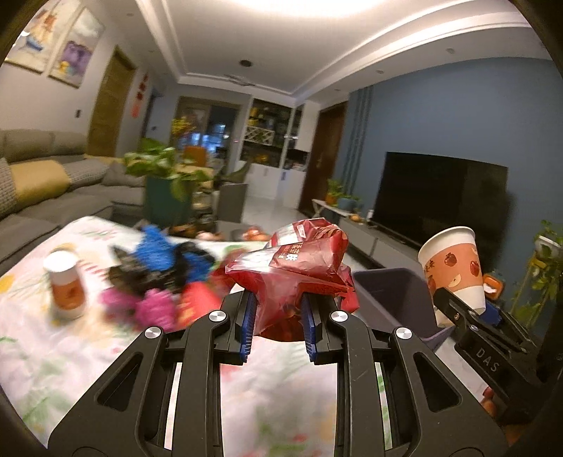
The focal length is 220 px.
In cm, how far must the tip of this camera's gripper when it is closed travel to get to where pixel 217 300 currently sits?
16.2

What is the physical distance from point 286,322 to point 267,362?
16.3cm

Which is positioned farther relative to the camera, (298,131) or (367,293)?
(298,131)

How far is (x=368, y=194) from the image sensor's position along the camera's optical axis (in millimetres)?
2565

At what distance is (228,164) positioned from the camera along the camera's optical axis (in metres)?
4.722

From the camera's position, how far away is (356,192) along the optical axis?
282.6 cm

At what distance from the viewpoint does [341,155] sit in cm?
325.2

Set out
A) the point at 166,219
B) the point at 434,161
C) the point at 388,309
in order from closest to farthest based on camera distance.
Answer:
the point at 388,309
the point at 166,219
the point at 434,161

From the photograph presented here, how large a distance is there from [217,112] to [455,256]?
204.81 inches

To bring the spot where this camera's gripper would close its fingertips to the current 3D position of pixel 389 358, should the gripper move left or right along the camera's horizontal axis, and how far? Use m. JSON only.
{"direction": "right", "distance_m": 0.042}

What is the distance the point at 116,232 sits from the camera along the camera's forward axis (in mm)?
424

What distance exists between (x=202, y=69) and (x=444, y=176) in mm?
4575

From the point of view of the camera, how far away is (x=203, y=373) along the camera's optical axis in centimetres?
5.0

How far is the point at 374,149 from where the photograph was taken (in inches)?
98.34

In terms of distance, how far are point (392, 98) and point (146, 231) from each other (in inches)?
115.86

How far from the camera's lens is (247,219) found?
9.990ft

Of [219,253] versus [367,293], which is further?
[219,253]

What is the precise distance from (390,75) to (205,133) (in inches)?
155.82

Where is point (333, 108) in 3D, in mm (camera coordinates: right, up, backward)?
(1069, 2265, -3664)

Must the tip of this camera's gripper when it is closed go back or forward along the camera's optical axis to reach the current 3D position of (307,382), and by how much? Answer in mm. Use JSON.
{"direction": "forward", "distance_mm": 64}

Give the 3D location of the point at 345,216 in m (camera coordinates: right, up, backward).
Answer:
(0.790, 0.098, -2.463)

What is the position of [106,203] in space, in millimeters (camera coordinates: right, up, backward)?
(-1203, 154, -1143)

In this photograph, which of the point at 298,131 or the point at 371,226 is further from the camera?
the point at 298,131

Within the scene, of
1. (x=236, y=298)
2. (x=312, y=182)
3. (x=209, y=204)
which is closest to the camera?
(x=236, y=298)

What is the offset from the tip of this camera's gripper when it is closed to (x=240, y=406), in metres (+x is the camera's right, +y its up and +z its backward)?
(-0.038, -0.145, -0.023)

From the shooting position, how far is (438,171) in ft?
4.703

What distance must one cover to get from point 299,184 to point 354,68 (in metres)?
2.750
